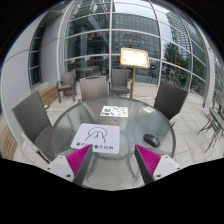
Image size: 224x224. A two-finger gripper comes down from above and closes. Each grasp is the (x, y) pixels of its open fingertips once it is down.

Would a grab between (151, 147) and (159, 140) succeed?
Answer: Yes

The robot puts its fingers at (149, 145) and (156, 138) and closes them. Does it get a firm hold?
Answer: Yes

